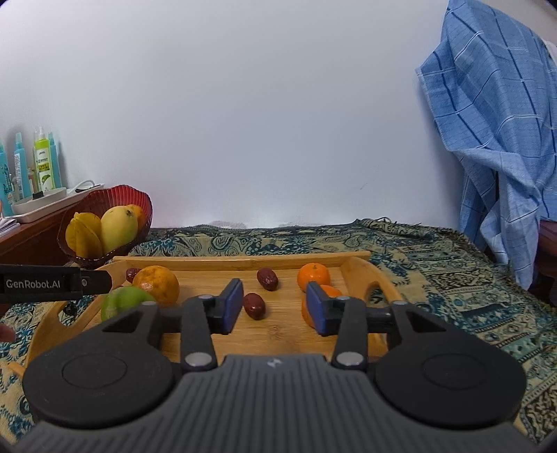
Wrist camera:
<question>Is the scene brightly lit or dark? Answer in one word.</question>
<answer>Bright</answer>
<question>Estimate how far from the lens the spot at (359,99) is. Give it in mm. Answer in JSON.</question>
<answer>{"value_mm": 539}</answer>
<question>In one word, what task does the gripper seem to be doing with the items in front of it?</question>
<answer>Sorting</answer>
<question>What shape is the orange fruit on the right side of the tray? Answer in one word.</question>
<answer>Round</answer>
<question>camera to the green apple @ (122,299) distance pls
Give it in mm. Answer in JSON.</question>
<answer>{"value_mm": 188}</answer>
